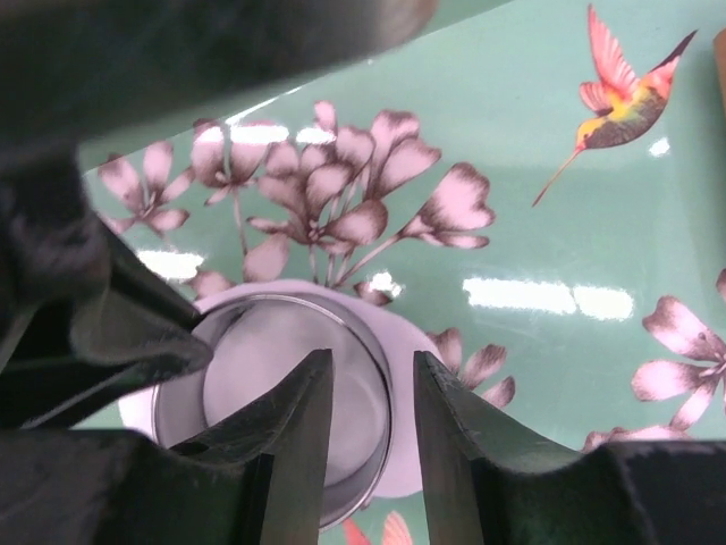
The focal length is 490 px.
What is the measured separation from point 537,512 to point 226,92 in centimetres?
19.4

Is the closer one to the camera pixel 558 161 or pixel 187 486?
pixel 187 486

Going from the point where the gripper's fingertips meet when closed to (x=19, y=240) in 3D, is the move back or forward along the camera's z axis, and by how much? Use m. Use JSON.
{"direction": "back", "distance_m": 0.094}

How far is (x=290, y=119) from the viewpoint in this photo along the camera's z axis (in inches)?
7.74

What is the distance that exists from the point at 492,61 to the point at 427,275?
0.279ft

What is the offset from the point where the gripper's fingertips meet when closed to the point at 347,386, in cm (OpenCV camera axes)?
(-0.9, 1.6, 4.1)

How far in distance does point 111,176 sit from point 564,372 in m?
0.198

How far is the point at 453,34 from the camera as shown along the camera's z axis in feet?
0.619

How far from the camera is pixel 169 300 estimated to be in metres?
0.141

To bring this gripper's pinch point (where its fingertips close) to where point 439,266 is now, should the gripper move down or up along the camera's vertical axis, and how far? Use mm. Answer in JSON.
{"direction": "up", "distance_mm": 31}

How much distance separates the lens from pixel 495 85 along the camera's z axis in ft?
0.613

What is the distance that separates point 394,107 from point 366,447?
132mm

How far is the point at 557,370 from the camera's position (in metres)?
0.185

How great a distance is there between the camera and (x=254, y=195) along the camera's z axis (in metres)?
0.199

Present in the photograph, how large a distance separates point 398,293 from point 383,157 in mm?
53

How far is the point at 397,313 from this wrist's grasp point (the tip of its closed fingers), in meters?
0.047

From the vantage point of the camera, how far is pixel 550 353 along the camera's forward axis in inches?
7.31

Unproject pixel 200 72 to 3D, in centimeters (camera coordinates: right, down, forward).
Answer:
(-6.5, -8.1, 20.1)

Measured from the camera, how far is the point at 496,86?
0.187 m

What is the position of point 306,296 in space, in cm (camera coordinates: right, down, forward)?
(-2.2, 0.9, 19.2)

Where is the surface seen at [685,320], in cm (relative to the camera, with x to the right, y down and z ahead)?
(12.1, 1.8, 18.0)

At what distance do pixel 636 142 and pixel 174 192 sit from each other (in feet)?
0.596

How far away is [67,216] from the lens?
2.32 inches

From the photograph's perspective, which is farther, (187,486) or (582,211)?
(582,211)
